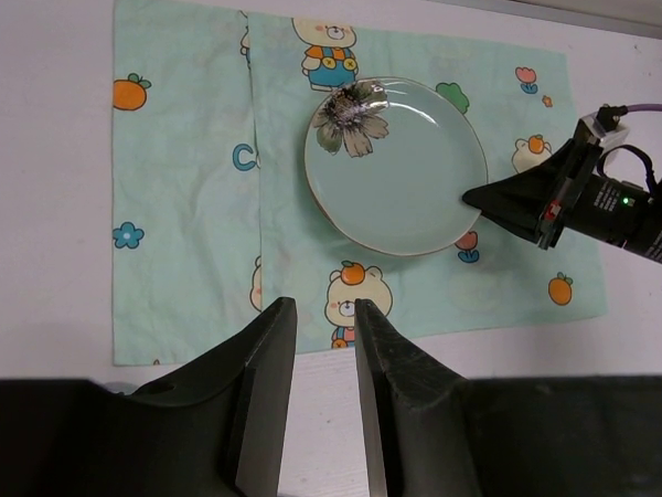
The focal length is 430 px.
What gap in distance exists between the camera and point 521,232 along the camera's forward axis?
0.439 metres

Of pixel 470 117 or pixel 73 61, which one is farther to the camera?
pixel 470 117

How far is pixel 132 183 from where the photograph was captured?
15.74 inches

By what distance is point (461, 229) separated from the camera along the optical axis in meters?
0.441

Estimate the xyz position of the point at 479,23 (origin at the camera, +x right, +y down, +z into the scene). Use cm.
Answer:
(19.3, -29.2, 56.0)

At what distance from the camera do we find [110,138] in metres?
0.402

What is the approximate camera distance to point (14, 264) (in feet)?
1.185

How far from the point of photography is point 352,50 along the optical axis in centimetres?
49.5

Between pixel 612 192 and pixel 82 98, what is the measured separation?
0.494m

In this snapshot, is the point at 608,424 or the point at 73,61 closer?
the point at 608,424

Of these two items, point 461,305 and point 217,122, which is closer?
point 217,122

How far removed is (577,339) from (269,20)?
0.513 meters

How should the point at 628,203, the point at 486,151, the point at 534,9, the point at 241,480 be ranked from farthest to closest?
the point at 534,9 > the point at 486,151 > the point at 628,203 > the point at 241,480

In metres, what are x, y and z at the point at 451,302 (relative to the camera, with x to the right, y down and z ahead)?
(0.133, 0.059, 0.472)

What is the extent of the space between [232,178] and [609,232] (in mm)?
361

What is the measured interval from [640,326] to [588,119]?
0.289m

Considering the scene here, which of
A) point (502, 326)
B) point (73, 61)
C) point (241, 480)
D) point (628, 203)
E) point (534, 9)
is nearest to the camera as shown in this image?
point (241, 480)

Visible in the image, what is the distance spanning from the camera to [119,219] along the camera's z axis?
391mm

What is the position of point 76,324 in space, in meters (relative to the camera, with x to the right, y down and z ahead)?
(-0.216, 0.064, 0.366)

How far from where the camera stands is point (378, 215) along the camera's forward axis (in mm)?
441

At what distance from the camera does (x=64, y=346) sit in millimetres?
360

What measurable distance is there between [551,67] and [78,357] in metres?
0.651

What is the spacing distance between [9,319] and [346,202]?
30.9cm
